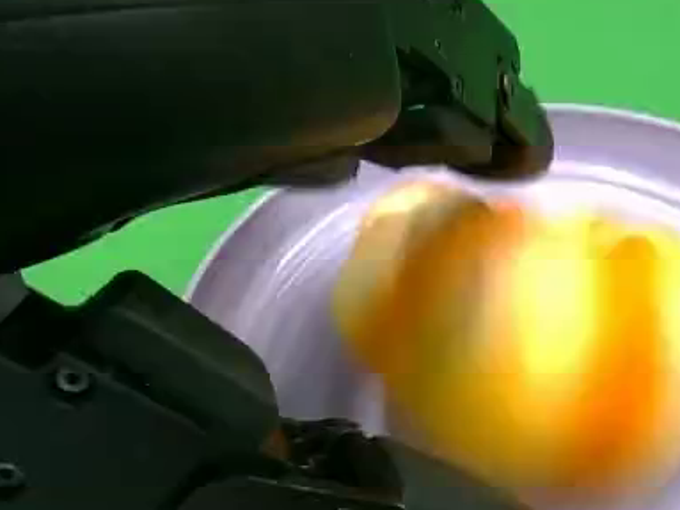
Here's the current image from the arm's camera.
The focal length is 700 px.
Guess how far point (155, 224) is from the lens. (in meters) 0.28 m.
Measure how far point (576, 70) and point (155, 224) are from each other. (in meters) 0.19 m.
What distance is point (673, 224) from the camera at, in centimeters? 20 cm.
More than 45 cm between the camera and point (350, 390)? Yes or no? No.
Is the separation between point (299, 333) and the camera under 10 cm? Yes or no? No.
